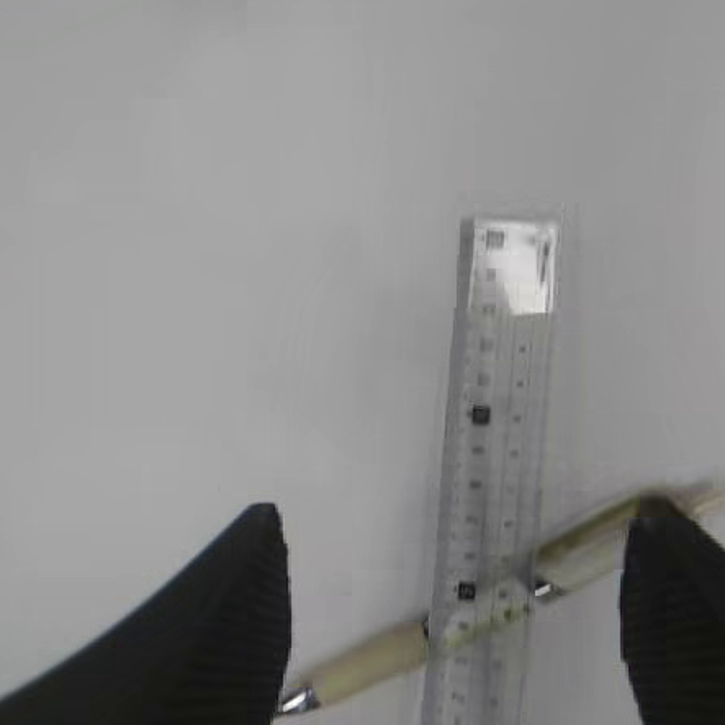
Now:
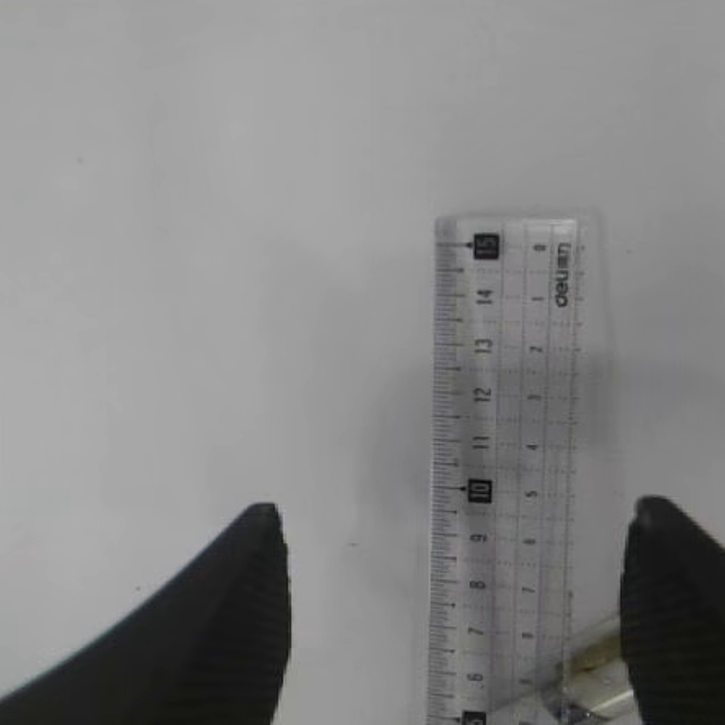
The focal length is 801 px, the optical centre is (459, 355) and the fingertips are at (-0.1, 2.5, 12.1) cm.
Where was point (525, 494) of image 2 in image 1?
[513, 418]
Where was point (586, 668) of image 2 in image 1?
[551, 555]
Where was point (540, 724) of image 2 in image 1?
[515, 593]
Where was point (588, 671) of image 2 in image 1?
[552, 558]
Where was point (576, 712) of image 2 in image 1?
[542, 586]
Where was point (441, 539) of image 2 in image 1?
[449, 451]
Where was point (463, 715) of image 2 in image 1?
[459, 586]
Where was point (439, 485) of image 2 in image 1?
[451, 411]
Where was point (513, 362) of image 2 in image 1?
[509, 323]
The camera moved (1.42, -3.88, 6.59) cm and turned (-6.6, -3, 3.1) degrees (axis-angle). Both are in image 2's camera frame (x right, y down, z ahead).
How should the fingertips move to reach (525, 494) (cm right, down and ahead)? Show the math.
Match in image 1: (513, 418)
Lens distortion: small
With the camera's turn undone = (513, 418) rotated by (6.6, 3, -3.1) degrees = (556, 322)
Parallax in y = 322 - 494 = -172 px
Pixels from centre = 322 - 355 = -33 px
Depth = (focal length * move down - pixels from centre * move ahead) / parallax = (801 * (-3.88) - (-33) * 6.59) / (-172) = (-3107.88 - (-217.47)) / (-172) = -2890.41 / (-172) = 16.8 cm
Right of the camera = (x - centre x) * depth / focal length = (525 - 459) * 16.8 / 801 = 1.4 cm
Down from the camera = (y - centre y) * depth / focal length = (494 - 355) * 16.8 / 801 = 2.9 cm
Offset = (right, down, depth) - fingertips = (1.4, 2.9, 16.8) - (-0.1, 2.5, 12.1) = (1.5, 0.4, 4.7) cm
Would the fingertips close on that exact spot? no
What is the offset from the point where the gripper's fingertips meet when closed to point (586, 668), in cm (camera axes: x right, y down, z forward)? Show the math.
Match in image 1: (551, 555)
Lens distortion: small
With the camera's turn undone = (551, 555) rotated by (6.6, 3, -3.1) degrees = (599, 454)
Parallax in y = 454 - 668 = -214 px
Pixels from centre = 454 - 355 = 99 px
Depth = (focal length * move down - pixels from centre * move ahead) / parallax = (801 * (-3.88) - 99 * 6.59) / (-214) = (-3107.88 - 652.41) / (-214) = -3760.29 / (-214) = 17.6 cm
Right of the camera = (x - centre x) * depth / focal length = (586 - 459) * 17.6 / 801 = 2.8 cm
Down from the camera = (y - centre y) * depth / focal length = (668 - 355) * 17.6 / 801 = 6.9 cm
Offset = (right, down, depth) - fingertips = (2.8, 6.9, 17.6) - (-0.1, 2.5, 12.1) = (2.9, 4.4, 5.5) cm
Would the fingertips close on that exact spot? no
